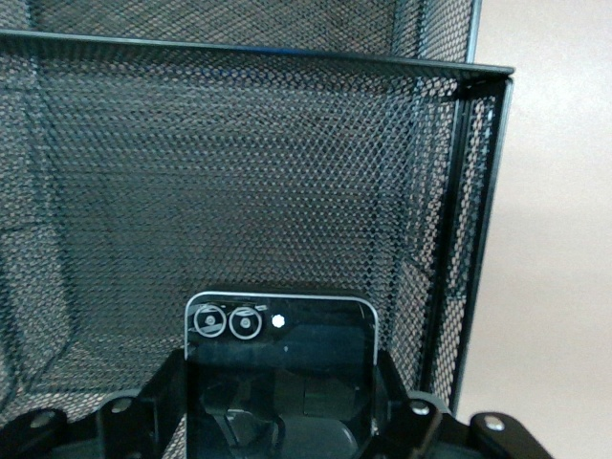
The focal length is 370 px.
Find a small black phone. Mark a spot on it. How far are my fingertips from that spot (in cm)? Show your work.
Where the fingertips would meet: pixel (284, 365), depth ≈ 16.4 cm
Small black phone: pixel (281, 363), depth ≈ 13.4 cm
Ahead = object depth − fingertip depth = 13.4 − 16.4 = -3.0 cm
Right of the fingertips ≈ 0.1 cm
Down from the fingertips ≈ -1.1 cm
Distance = √(ahead² + right² + down²) = √((-3.0)² + 0.1² + (-1.1)²) = 3.2 cm
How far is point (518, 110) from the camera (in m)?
0.271
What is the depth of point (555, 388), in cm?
33.6
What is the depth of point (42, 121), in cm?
24.9
